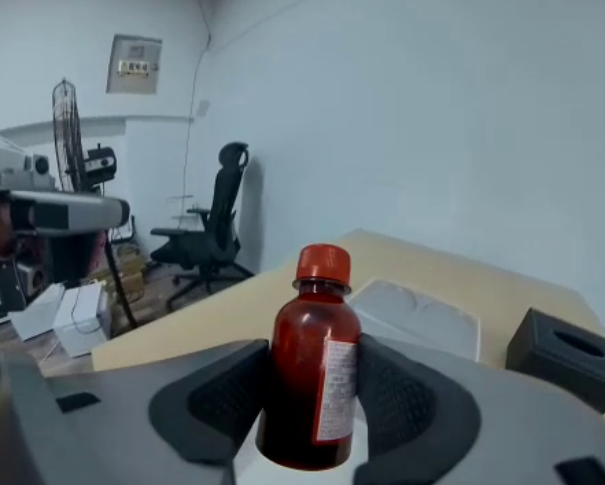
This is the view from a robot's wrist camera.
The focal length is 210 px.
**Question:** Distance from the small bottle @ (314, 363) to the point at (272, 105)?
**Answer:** 1.50 meters

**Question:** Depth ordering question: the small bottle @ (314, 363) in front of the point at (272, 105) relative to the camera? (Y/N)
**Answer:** Y

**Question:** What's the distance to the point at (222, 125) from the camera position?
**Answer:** 1.63 meters

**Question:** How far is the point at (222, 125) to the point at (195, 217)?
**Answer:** 0.98 meters

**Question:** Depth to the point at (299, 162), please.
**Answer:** 1.19 meters

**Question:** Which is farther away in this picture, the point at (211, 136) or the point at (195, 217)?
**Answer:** the point at (195, 217)

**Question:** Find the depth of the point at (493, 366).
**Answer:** 0.24 meters

